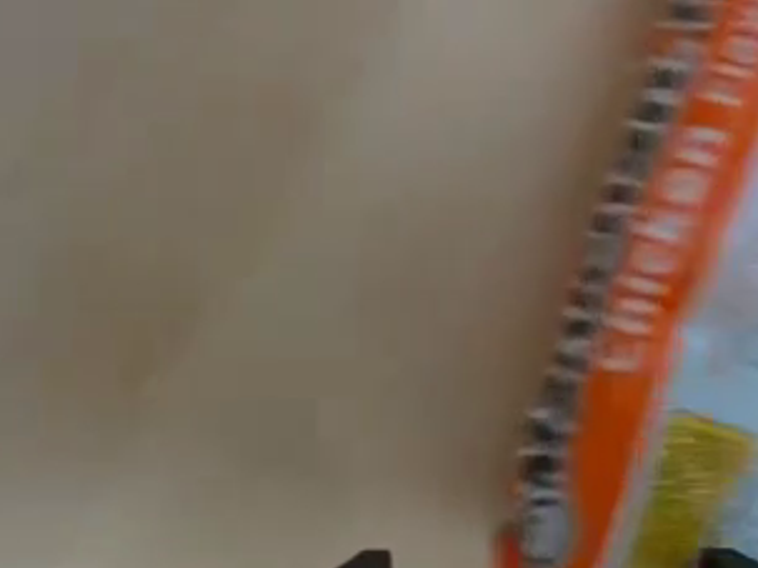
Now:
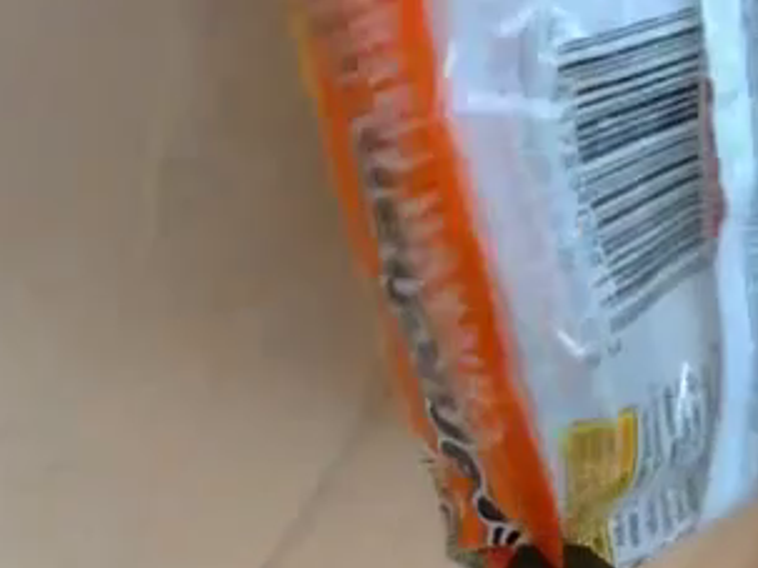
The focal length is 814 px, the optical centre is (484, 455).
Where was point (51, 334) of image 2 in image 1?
[473, 490]
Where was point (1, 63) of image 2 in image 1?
[500, 278]
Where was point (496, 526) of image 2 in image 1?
moved
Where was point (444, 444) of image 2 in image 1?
moved
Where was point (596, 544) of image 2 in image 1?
moved
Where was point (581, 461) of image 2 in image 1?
moved
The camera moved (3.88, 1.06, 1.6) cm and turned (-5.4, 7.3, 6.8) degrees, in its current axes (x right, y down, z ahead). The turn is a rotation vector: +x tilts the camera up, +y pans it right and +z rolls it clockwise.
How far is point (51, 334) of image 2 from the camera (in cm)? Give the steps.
Same point in image 1: (473, 490)
Lens distortion: small
Without the rotation = (473, 490) rotated by (5.4, -7.3, -6.8) degrees = (368, 421)
Shift in x = 368 - 51 = 317 px
Pixels from centre = 368 - 484 = -116 px
Depth = (focal length * move right - pixels from centre * move ahead) / shift = (814 * 3.88 - (-116) * 1.6) / 317 = (3158.32 - (-185.6)) / 317 = 3343.92 / 317 = 10.5 cm
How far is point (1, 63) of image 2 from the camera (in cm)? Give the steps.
Same point in image 1: (500, 278)
Lens distortion: small
Without the rotation = (500, 278) rotated by (5.4, -7.3, -6.8) degrees = (369, 200)
Shift in x = 369 - 1 = 368 px
Pixels from centre = 369 - 484 = -115 px
Depth = (focal length * move right - pixels from centre * move ahead) / shift = (814 * 3.88 - (-115) * 1.6) / 368 = (3158.32 - (-184)) / 368 = 3342.32 / 368 = 9.1 cm
